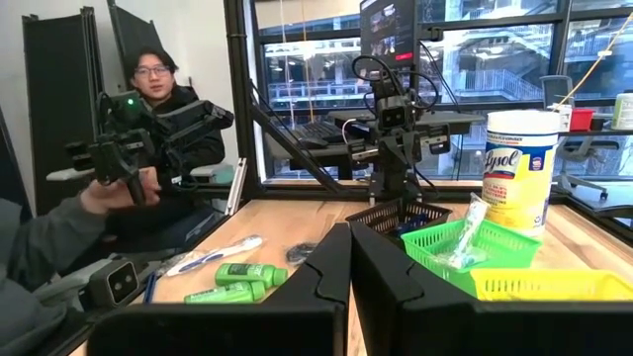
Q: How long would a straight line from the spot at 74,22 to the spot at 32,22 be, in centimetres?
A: 34.9 centimetres
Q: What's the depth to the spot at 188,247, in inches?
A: 23.0 inches
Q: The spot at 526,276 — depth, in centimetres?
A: 36.5 centimetres
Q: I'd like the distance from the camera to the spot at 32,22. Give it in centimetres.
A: 236.6 centimetres
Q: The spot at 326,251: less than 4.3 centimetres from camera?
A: no
